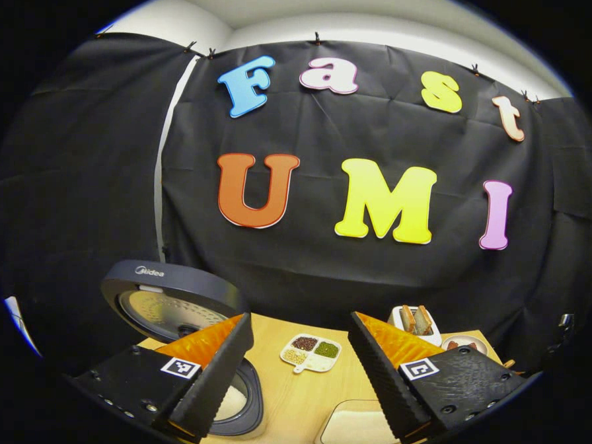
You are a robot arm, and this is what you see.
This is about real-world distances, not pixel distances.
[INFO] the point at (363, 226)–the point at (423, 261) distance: 26 centimetres
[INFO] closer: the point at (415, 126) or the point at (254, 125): the point at (415, 126)
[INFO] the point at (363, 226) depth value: 68 centimetres
